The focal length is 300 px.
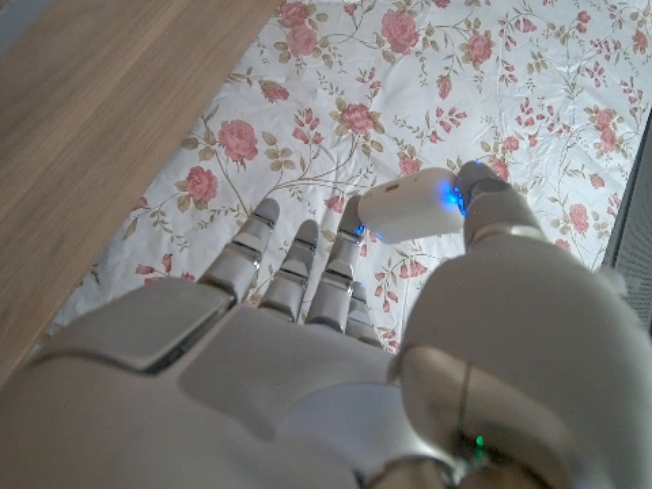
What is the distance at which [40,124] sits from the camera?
10.33 inches

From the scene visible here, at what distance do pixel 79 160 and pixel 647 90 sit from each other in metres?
1.165

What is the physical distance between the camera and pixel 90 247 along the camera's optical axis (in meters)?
0.406

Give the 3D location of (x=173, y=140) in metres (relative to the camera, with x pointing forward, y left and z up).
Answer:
(0.458, 0.216, 0.137)

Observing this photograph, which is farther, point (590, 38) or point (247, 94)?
point (590, 38)

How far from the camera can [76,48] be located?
0.846ft

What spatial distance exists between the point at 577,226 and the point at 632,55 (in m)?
0.458

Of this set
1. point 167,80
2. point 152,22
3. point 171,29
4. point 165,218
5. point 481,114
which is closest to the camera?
point 152,22

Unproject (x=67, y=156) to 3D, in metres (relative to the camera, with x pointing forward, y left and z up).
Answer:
(0.303, 0.237, 0.074)

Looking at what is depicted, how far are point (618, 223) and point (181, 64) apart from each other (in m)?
1.890

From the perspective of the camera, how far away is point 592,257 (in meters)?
0.636

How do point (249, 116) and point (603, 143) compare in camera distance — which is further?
point (603, 143)

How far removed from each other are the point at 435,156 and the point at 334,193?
0.219 metres

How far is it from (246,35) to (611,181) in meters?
0.838

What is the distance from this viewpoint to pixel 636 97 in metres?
0.702

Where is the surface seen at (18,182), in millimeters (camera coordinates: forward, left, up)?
(271, 250, 46)

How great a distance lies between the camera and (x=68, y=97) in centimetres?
27.3

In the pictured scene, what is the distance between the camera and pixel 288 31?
21.57 inches

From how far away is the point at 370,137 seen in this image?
55.6 centimetres

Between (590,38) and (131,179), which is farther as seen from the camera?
(590,38)

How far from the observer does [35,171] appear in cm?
28.1

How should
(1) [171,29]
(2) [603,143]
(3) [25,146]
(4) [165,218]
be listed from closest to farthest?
(3) [25,146] → (1) [171,29] → (4) [165,218] → (2) [603,143]

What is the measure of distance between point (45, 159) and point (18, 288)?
13.8 centimetres
